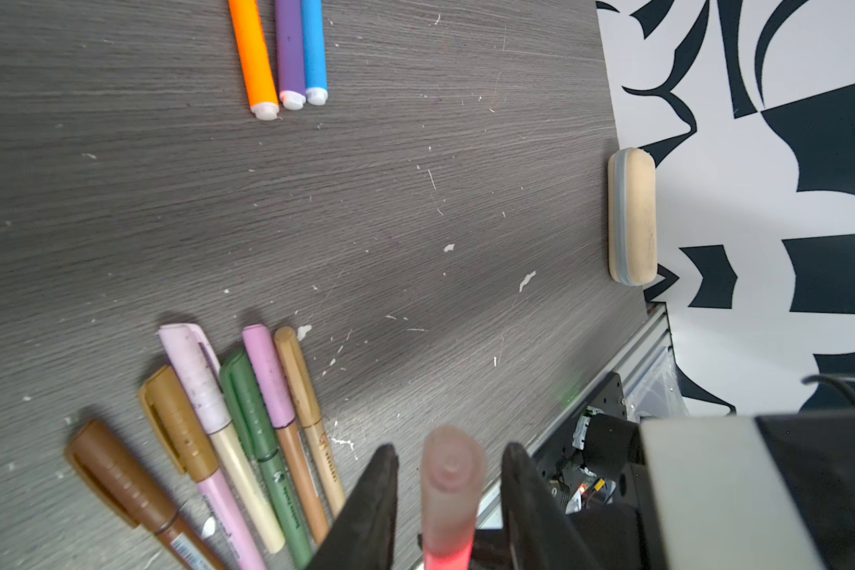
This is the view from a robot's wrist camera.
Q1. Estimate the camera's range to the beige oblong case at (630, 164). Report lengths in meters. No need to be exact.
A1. About 0.47 m from the camera.

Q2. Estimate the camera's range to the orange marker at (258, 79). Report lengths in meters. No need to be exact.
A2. About 0.20 m from the camera.

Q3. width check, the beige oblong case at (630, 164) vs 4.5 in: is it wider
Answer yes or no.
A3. no

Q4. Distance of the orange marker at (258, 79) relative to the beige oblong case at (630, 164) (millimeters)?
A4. About 449 mm.

